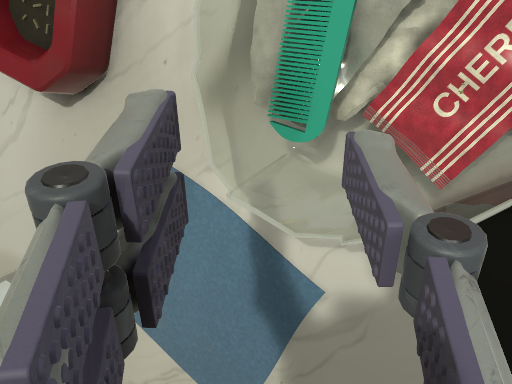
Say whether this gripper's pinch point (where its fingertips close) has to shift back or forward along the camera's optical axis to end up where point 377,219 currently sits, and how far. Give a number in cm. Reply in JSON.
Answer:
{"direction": "back", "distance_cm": 2.3}

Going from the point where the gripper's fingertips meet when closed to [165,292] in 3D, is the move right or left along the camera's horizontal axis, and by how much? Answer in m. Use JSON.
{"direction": "left", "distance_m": 0.025}

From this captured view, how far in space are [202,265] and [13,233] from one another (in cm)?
20.6

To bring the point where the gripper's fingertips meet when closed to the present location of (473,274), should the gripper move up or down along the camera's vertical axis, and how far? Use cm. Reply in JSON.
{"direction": "down", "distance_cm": 1.7}

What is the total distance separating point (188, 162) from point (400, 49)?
154 millimetres

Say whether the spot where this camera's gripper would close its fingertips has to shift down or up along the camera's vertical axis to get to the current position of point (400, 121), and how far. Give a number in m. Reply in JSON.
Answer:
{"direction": "up", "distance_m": 0.030}

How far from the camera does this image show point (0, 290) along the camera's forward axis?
384 millimetres

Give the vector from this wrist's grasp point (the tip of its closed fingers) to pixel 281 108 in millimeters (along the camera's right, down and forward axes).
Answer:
(10, -37, 89)

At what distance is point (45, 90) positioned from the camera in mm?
316

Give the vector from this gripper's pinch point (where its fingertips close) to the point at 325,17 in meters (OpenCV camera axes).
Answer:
(0.027, -0.071, 0.068)

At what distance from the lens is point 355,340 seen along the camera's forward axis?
288mm

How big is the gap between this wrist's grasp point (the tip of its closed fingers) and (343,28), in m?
0.10

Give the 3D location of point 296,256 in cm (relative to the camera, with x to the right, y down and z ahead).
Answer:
(2.4, 3.9, 29.1)

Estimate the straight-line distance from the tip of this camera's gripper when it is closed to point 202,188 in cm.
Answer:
18.1

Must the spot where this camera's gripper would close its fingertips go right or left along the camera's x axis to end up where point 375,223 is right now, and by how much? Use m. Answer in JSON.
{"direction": "right", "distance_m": 0.025}

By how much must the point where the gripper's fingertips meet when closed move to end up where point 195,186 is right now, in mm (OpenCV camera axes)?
(-41, -3, 180)

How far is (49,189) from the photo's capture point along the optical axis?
8.8 cm

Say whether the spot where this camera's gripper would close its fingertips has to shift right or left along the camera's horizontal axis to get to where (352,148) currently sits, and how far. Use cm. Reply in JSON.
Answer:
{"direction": "right", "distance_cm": 2.5}

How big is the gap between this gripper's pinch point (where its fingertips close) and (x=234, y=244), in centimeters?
18.2

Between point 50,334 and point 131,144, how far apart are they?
0.170 feet
